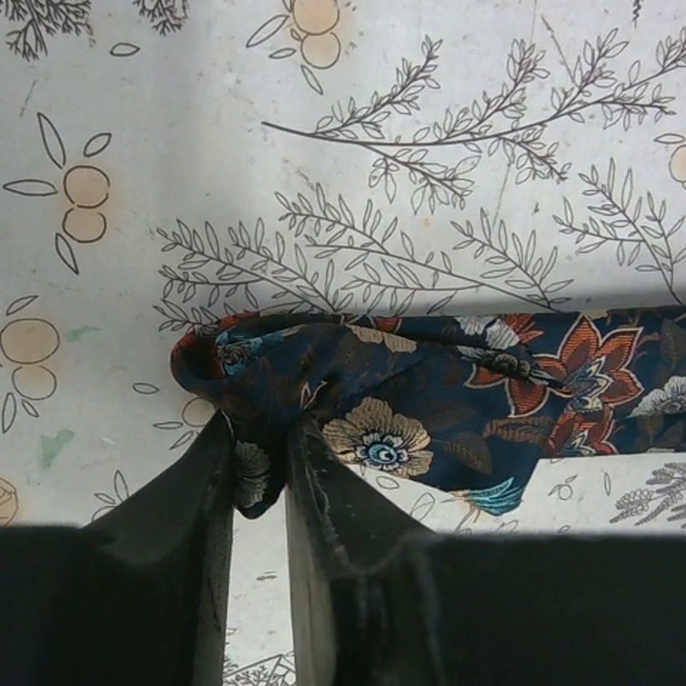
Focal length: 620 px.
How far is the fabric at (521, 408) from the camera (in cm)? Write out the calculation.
Actual size ≈ 4.5 cm
Endpoints: (518, 315), (525, 486)
Size in the image = √((525 − 518)² + (486 − 315)²) = 171 px
Depth = focal length × actual size ÷ size in the image = 620 × 4.5 ÷ 171 = 16.3 cm
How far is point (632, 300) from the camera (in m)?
0.169
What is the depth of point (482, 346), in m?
0.155
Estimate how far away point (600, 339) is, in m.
0.158
